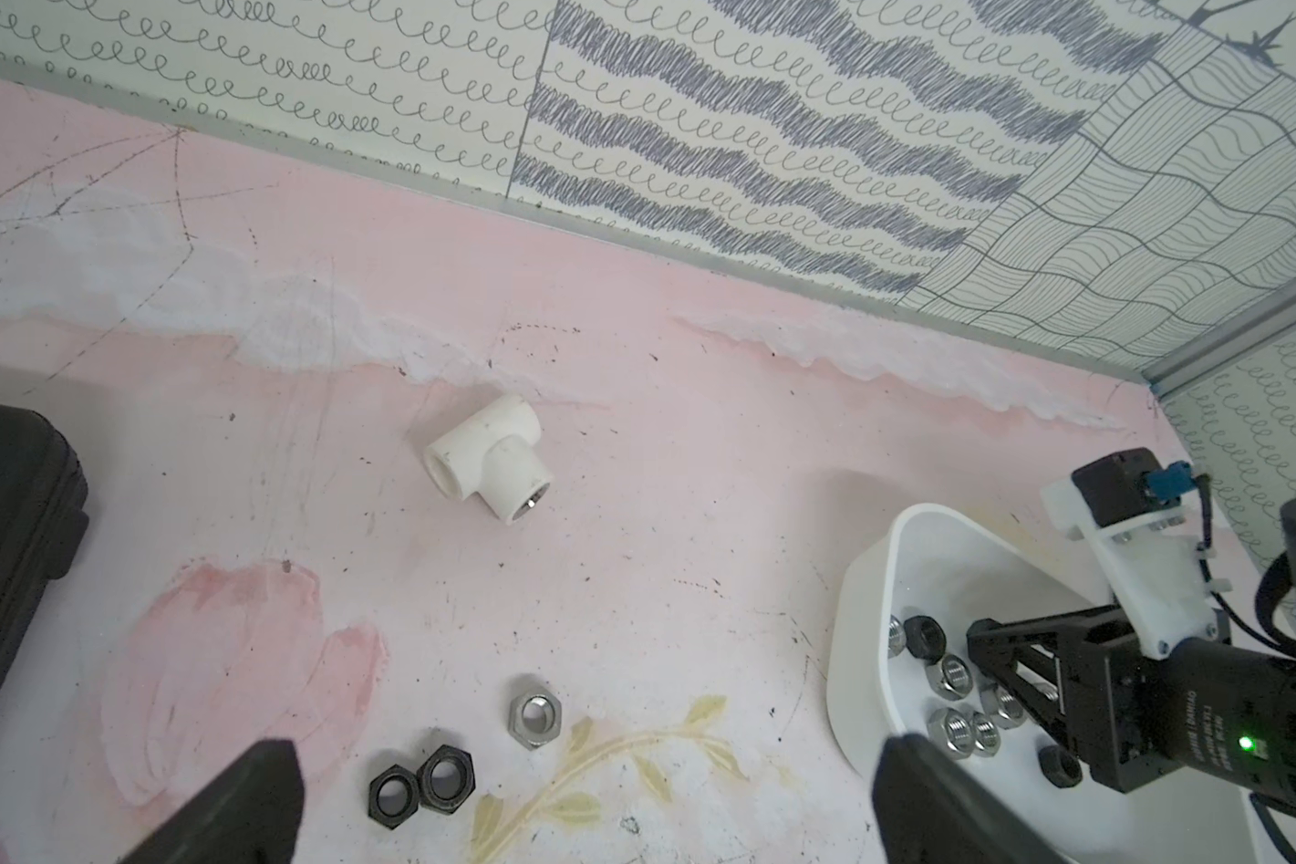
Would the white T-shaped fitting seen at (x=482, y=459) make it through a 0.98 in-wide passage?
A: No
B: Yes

A: No

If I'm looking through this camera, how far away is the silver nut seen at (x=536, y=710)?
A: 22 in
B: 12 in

B: 12 in

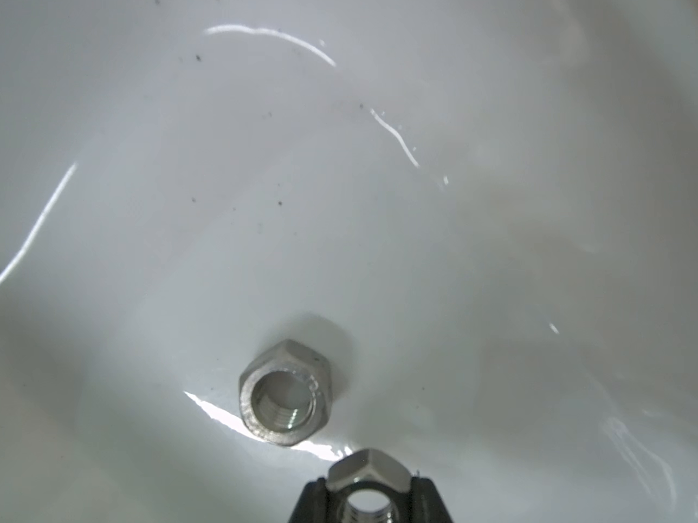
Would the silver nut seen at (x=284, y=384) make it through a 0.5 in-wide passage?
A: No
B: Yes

A: No

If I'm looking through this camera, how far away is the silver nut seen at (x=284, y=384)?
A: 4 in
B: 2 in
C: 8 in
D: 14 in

A: 4 in

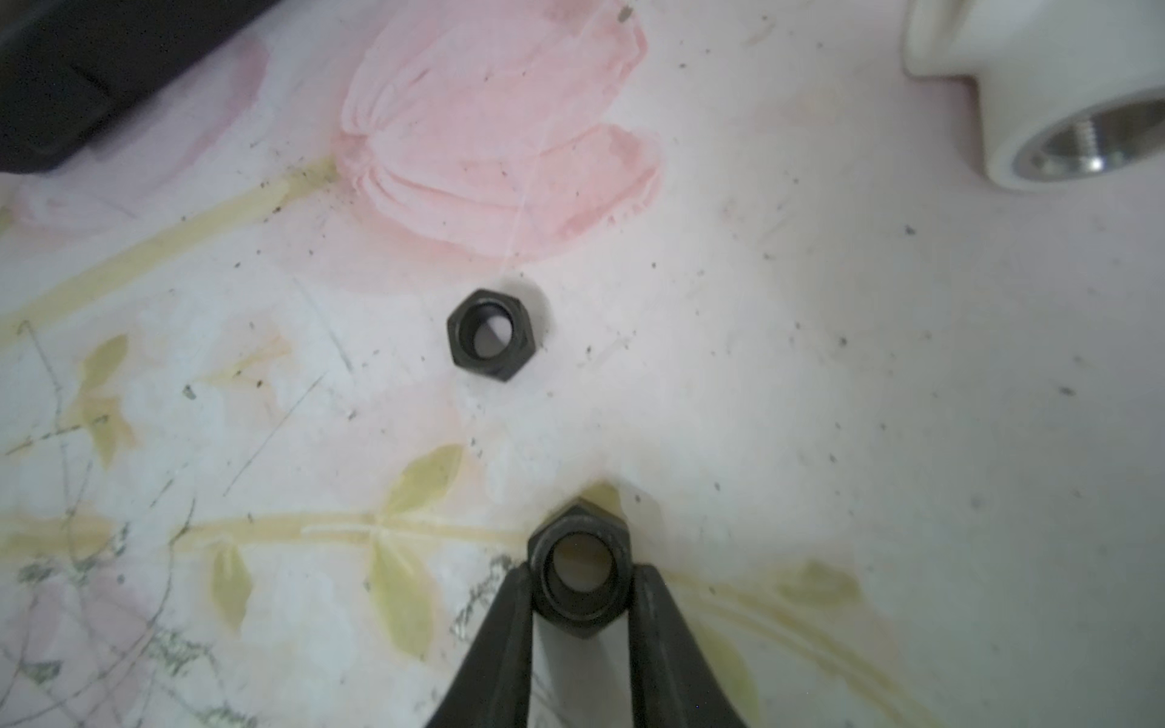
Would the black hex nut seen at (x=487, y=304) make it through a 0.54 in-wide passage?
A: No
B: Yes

A: No

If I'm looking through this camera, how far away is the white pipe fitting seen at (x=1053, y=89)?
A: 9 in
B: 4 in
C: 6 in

B: 4 in

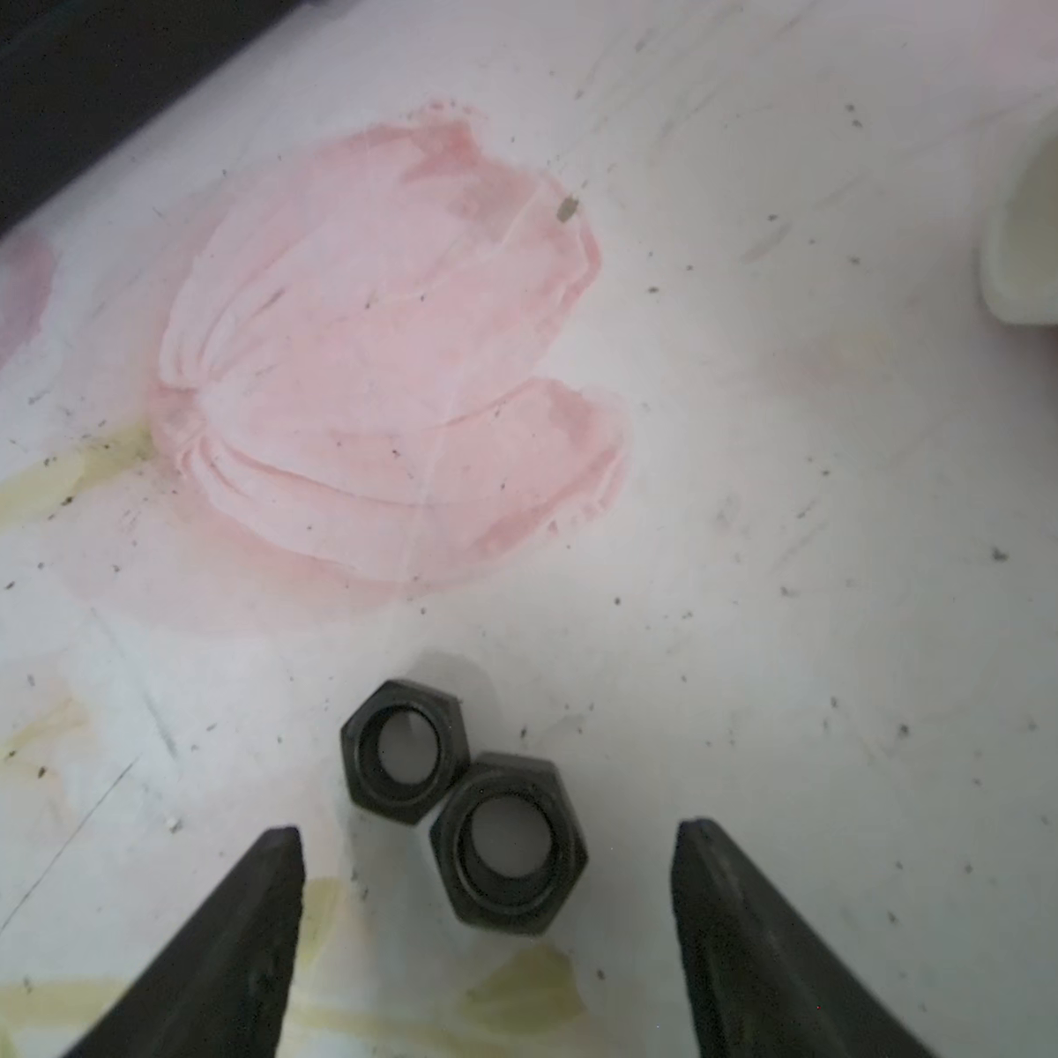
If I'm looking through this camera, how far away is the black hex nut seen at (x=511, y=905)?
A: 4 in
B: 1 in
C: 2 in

A: 4 in

